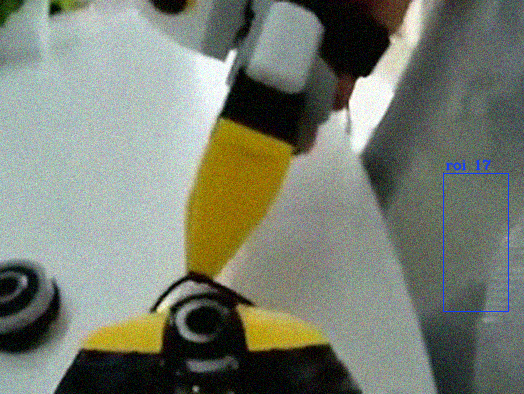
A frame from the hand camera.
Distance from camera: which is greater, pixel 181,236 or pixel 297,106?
Pixel 181,236.

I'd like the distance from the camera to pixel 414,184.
24.3 cm.

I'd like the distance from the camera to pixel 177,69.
47.5 cm.

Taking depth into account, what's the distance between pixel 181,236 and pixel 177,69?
34.9 cm.

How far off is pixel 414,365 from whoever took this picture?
13.2 cm.

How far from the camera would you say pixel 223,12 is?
16.6 cm.

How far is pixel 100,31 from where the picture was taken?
83.8 cm.

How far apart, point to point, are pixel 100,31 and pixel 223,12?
85.8 cm.

